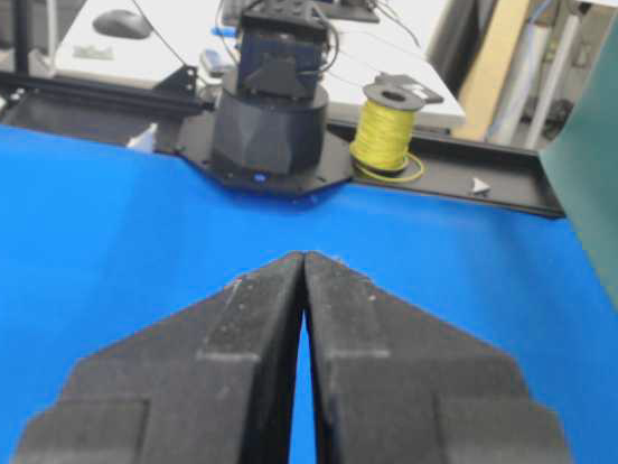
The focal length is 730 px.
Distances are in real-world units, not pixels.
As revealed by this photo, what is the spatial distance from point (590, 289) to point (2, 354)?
550 mm

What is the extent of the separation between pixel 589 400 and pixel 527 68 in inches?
81.61

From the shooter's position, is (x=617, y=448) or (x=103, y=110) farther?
(x=103, y=110)

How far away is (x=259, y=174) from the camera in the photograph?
78.3 cm

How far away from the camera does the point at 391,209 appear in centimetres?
81.3

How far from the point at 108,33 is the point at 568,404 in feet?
3.015

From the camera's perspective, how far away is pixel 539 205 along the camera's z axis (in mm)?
888

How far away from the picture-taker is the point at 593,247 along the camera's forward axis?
748 millimetres

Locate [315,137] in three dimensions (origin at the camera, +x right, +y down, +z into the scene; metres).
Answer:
(0.007, -0.103, 0.795)

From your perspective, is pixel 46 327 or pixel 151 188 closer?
pixel 46 327

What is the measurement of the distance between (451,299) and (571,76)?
2436 mm

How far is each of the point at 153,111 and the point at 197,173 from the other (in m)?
0.179

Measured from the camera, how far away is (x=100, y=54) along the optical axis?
1.080 m

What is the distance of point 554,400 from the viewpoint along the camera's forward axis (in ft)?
1.898

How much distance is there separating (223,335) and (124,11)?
121.6 centimetres

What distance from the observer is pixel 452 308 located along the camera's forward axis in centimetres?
66.5

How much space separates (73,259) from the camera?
2.056 feet

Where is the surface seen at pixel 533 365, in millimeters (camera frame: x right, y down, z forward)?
(190, 113, 613)

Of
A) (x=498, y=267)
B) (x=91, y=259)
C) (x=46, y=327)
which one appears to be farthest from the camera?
(x=498, y=267)

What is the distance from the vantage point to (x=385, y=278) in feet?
2.263

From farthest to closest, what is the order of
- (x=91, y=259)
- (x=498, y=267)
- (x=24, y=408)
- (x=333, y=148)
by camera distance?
1. (x=333, y=148)
2. (x=498, y=267)
3. (x=91, y=259)
4. (x=24, y=408)

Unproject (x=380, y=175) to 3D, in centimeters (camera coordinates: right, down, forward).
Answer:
(8.5, -6.8, 87.2)

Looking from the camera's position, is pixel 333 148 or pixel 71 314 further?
pixel 333 148
